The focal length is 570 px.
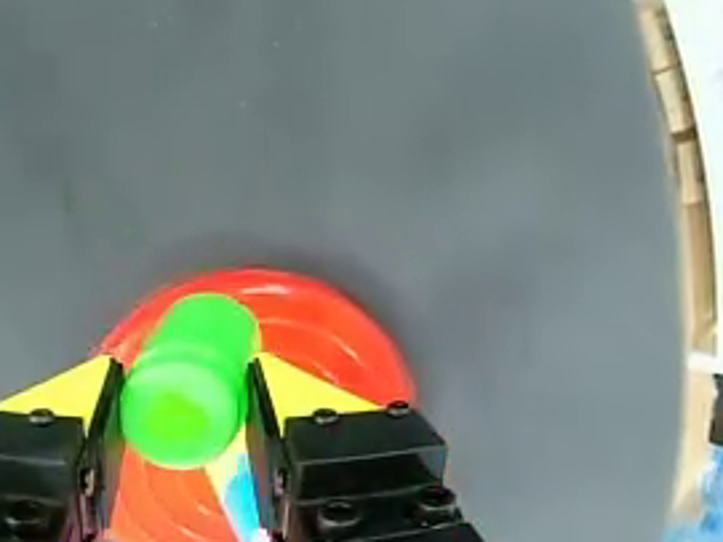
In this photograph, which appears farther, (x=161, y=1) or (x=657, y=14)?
(x=657, y=14)

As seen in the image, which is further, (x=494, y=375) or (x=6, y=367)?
(x=494, y=375)

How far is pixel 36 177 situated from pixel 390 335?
19.7cm

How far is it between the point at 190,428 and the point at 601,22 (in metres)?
0.392

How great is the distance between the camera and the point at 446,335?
0.317 meters

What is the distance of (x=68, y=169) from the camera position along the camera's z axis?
9.22 inches

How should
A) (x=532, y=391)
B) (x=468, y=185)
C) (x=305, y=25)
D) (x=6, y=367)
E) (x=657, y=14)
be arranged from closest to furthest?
(x=6, y=367), (x=305, y=25), (x=468, y=185), (x=532, y=391), (x=657, y=14)

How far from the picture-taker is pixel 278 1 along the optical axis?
0.267 metres

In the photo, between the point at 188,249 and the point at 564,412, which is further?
the point at 564,412

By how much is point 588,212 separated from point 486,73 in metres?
0.115

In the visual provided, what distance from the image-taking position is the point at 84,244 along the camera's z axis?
0.787 feet

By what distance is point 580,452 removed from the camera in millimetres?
370

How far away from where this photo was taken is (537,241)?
0.337 metres

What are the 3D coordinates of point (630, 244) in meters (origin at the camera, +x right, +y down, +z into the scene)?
(0.195, -0.009, 0.372)

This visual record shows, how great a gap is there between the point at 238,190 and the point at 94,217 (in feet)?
0.232

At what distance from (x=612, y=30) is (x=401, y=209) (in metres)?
0.224

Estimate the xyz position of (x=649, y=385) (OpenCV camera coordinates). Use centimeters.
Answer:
(22.8, 9.7, 39.4)

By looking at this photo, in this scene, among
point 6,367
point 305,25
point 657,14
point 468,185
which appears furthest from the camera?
point 657,14

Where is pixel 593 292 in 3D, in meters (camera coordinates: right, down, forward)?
(0.158, 0.020, 0.360)

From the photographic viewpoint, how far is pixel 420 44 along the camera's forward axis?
11.79 inches

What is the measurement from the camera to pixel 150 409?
0.086m

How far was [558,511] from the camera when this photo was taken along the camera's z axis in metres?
0.369

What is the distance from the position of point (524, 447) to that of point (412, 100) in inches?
8.97
